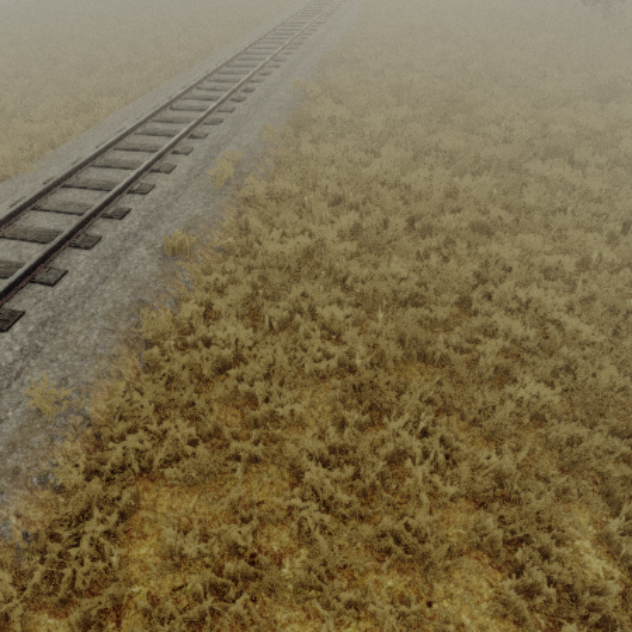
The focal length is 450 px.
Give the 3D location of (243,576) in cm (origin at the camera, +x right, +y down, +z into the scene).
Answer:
(-71, 254, 423)

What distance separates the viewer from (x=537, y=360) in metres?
6.18

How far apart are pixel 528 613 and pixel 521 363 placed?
3.49 m

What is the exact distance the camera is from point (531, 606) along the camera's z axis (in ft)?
14.2

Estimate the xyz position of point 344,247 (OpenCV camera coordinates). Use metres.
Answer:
(0.48, -1.20, 8.21)

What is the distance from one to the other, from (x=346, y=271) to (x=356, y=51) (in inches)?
653

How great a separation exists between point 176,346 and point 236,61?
1577 centimetres

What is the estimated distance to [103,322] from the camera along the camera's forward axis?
6.24 metres

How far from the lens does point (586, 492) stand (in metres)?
5.09

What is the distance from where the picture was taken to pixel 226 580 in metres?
3.94

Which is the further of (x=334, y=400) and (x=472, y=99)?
(x=472, y=99)

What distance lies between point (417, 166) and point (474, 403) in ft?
22.5

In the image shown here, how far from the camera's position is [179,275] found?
24.2 ft

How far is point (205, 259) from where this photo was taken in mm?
8007

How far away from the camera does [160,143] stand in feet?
36.8

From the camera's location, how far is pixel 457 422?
5897 mm

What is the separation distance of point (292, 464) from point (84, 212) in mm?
6430

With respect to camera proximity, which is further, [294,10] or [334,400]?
[294,10]

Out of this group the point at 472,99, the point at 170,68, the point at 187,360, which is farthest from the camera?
the point at 170,68

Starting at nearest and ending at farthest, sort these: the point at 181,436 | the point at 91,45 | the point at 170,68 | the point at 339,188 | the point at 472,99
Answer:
the point at 181,436 → the point at 339,188 → the point at 472,99 → the point at 170,68 → the point at 91,45

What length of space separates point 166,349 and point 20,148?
10094mm

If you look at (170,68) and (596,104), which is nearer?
(596,104)
